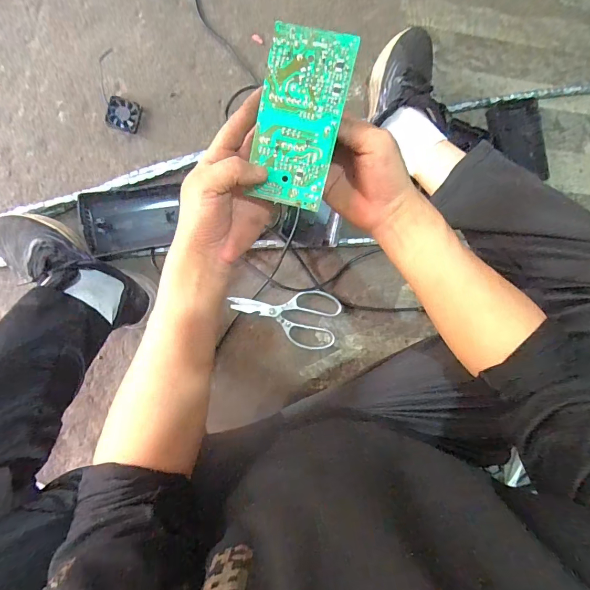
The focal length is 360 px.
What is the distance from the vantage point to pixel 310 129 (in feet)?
0.993

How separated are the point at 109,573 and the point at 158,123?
2.067ft

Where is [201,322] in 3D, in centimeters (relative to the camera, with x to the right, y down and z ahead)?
(-8.7, 2.6, 33.5)

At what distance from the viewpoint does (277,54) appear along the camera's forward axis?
294 mm

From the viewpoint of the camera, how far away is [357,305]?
2.215 feet

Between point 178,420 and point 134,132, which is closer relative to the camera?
point 178,420

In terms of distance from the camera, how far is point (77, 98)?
601mm

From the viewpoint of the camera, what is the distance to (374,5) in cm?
67.1

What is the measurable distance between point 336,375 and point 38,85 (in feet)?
2.315

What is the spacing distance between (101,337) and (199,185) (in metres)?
0.316

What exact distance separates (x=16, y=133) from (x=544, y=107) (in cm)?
96.4

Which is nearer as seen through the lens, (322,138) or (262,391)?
(322,138)

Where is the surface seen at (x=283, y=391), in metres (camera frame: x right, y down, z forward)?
(-0.021, 0.174, 0.650)

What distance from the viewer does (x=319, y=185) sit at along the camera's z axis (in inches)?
12.24

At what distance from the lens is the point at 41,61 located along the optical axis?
1.947ft

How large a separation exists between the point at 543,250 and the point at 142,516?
0.479m

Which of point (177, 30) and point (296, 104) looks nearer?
point (296, 104)

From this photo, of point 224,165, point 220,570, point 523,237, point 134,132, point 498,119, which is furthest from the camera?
point 498,119

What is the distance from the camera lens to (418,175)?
548 millimetres

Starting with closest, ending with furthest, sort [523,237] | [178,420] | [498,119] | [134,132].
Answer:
[178,420]
[523,237]
[134,132]
[498,119]

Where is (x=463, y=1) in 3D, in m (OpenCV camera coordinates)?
(0.327, -0.569, 0.698)

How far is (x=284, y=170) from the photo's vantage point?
31.5 cm

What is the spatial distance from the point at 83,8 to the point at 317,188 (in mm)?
613
